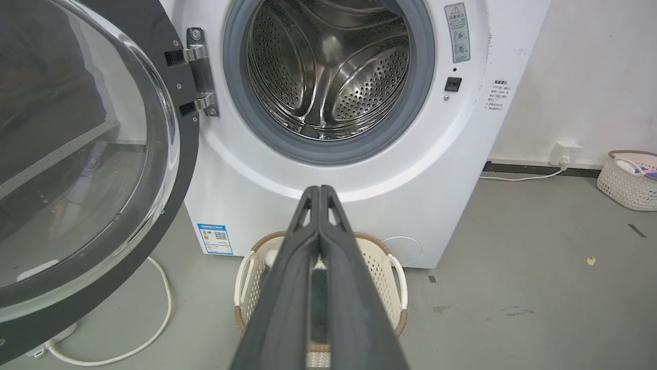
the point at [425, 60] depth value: 38 centimeters
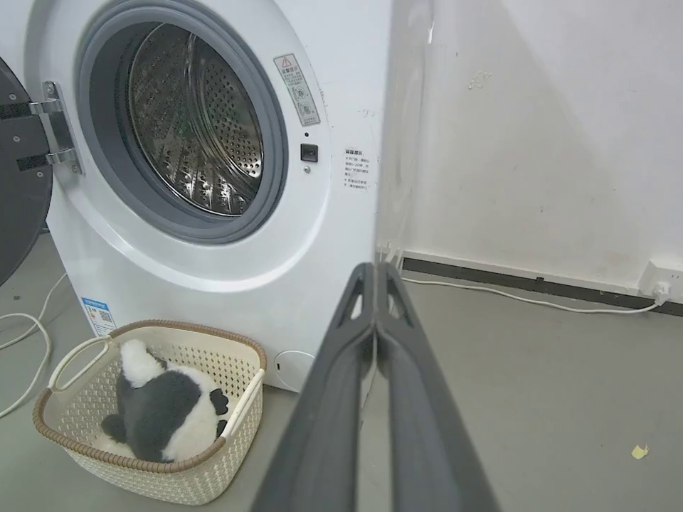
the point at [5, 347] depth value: 81 centimeters
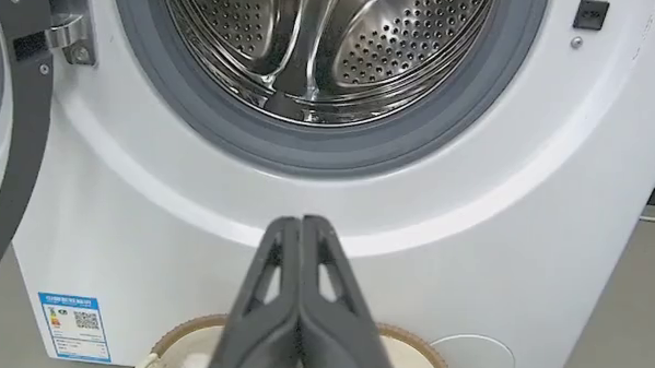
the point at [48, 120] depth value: 42 centimeters
